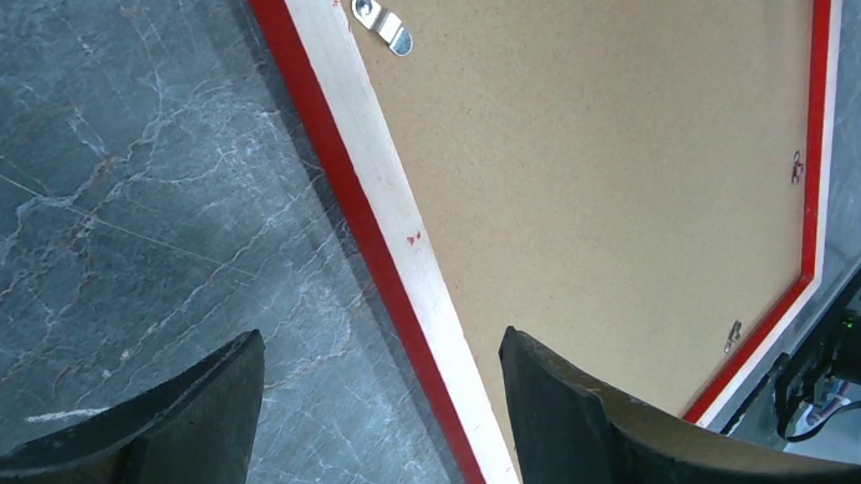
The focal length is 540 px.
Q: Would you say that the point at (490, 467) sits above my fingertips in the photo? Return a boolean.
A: false
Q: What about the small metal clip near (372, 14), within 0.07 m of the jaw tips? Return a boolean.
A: false
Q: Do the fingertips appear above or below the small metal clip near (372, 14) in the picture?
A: below
